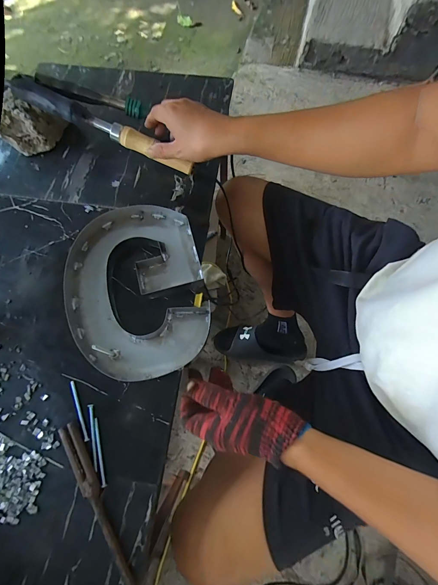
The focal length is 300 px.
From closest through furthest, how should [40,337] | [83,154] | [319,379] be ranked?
[40,337], [319,379], [83,154]

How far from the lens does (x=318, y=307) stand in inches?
19.70

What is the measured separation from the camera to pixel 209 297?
902 millimetres

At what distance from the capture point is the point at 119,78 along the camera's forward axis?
0.58 m

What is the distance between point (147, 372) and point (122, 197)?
28.6cm

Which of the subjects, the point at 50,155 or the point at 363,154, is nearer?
the point at 363,154

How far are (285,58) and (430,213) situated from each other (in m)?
1.24

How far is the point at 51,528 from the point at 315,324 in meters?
0.44

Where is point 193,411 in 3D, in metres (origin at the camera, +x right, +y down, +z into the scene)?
(-0.032, 0.147, 0.370)

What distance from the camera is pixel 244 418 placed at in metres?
0.32

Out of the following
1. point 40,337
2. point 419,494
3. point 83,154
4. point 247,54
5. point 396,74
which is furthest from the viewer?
point 247,54

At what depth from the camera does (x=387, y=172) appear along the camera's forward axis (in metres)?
0.38

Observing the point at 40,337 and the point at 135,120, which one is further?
the point at 135,120

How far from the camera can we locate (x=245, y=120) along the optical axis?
37.5 centimetres

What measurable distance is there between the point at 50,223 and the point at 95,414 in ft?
1.01

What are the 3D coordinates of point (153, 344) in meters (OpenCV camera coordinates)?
(-0.091, 0.072, 0.409)

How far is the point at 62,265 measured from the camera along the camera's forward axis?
17.42 inches

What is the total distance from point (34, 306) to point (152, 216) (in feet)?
0.72

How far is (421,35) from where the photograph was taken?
124.8cm

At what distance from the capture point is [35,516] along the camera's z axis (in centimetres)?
34.4

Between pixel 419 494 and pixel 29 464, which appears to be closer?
pixel 419 494

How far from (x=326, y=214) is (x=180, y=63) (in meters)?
1.80

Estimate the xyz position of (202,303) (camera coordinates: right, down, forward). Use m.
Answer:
(-0.050, 0.034, 0.885)
